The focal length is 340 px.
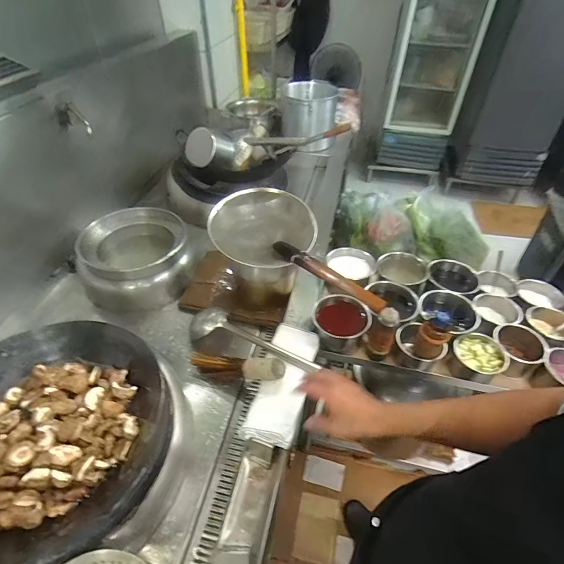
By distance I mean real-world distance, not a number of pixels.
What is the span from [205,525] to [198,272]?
0.716m

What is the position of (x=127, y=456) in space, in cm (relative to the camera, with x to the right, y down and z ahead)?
(-28.6, 32.2, 63.7)

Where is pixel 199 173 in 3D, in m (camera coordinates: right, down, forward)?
(-0.342, -0.450, 1.424)

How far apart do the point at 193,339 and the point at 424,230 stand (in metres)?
1.868

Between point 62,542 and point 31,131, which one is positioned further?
point 31,131

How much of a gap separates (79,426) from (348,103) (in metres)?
2.180

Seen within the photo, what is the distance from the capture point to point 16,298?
104.6cm

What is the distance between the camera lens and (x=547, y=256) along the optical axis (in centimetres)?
192.8

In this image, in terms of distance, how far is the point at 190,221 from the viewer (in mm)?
1464

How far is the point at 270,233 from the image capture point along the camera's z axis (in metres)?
1.035

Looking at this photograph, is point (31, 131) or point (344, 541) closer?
point (31, 131)

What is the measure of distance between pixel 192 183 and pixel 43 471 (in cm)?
111.9

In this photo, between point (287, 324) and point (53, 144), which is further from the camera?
point (53, 144)

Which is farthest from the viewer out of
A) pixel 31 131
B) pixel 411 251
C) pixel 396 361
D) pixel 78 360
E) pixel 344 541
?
pixel 411 251

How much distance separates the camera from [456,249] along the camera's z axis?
2.404 metres

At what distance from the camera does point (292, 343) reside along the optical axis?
3.025 ft

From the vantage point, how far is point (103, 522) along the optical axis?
601 millimetres

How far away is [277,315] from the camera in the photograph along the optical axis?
3.606ft

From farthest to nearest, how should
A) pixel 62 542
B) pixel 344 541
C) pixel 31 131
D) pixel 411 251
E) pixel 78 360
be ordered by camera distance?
pixel 411 251 → pixel 344 541 → pixel 31 131 → pixel 78 360 → pixel 62 542

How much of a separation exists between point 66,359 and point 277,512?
1.025 m

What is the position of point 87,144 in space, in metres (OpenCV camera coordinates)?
(-0.670, -0.473, 1.189)

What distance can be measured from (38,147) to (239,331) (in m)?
0.937

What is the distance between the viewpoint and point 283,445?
71.5cm
